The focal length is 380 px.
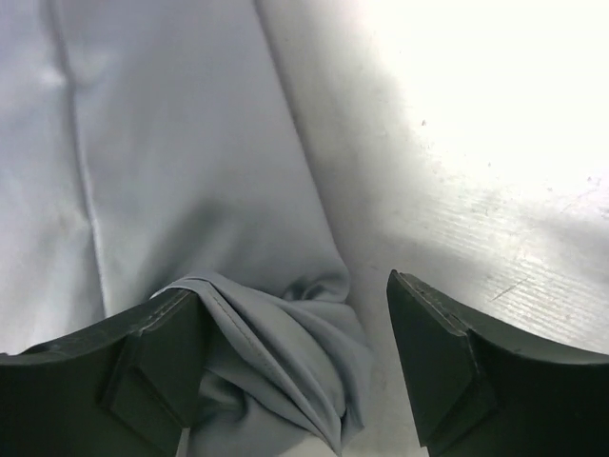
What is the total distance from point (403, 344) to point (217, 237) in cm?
10.3

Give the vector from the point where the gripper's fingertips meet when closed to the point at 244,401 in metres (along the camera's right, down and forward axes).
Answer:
(-0.022, 0.054, 0.007)

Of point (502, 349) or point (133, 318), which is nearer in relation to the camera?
point (502, 349)

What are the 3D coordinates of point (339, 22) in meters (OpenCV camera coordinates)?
(0.024, -0.134, 0.244)

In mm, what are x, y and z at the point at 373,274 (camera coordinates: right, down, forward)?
(48, 32, 253)

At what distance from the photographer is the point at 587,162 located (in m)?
0.167

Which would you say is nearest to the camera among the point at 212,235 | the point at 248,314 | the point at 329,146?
the point at 248,314

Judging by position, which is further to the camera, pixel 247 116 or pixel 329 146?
pixel 329 146

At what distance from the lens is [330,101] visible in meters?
0.257

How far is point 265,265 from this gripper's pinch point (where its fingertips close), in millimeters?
42

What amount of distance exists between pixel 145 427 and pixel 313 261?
12.0cm

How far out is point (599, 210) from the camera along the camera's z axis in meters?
0.166

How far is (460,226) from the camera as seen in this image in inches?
8.25

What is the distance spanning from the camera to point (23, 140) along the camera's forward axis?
23.5 cm

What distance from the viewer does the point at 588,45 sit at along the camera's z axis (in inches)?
6.33

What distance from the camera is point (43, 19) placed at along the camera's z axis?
0.249 m

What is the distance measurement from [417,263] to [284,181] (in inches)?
3.81

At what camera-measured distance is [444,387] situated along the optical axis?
0.300ft

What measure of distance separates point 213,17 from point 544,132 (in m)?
0.194

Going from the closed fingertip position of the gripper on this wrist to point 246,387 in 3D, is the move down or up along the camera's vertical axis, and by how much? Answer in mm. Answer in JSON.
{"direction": "down", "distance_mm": 46}

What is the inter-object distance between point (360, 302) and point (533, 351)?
199mm

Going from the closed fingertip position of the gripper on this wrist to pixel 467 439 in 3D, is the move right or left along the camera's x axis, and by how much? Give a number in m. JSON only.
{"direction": "right", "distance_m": 0.038}

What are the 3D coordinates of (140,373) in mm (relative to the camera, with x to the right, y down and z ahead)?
(-36, 32, 82)

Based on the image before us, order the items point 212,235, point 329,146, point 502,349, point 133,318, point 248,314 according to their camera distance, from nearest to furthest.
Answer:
point 502,349 → point 133,318 → point 248,314 → point 212,235 → point 329,146

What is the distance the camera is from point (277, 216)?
19.3 centimetres

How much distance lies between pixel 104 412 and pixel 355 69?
23.1 centimetres
